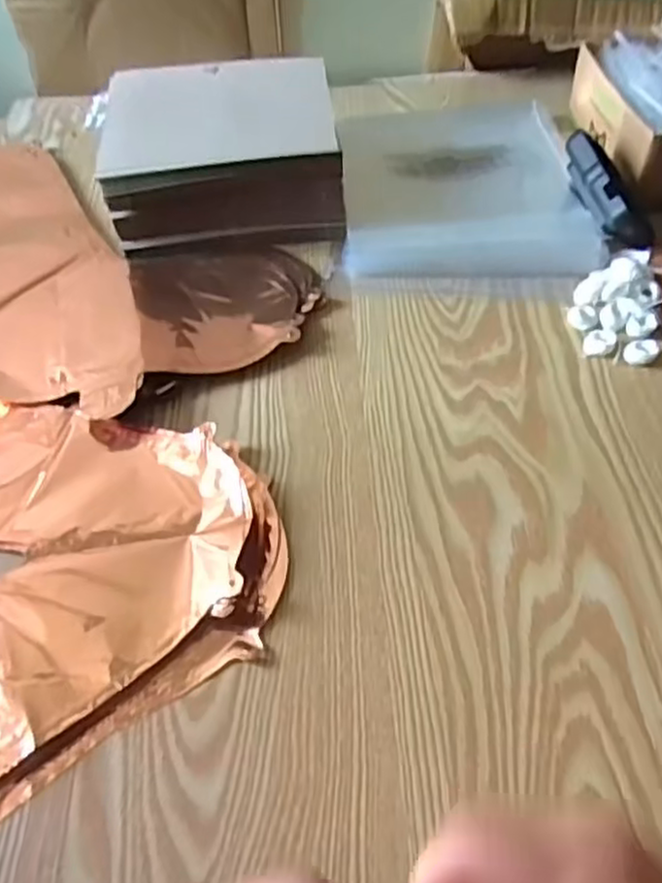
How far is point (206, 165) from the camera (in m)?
0.592
